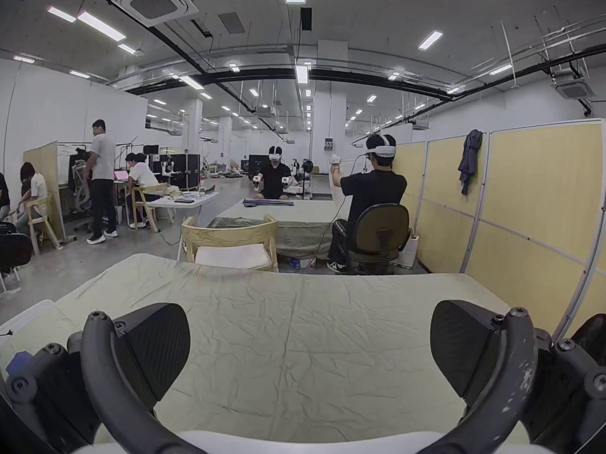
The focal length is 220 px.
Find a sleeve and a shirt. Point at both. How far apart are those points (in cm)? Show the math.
Sleeve: at (350, 183), depth ≈ 159.5 cm
Shirt: at (380, 187), depth ≈ 149.5 cm
Gap across the image ≈ 20.8 cm
Depth gap = 159.5 − 149.5 = 10.0 cm
Straight-line distance = √(gap across the image² + depth gap²) = √(20.8² + 10.0²) = 23.1 cm
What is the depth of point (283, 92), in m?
7.519
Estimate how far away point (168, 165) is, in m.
5.307
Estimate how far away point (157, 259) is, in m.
0.984
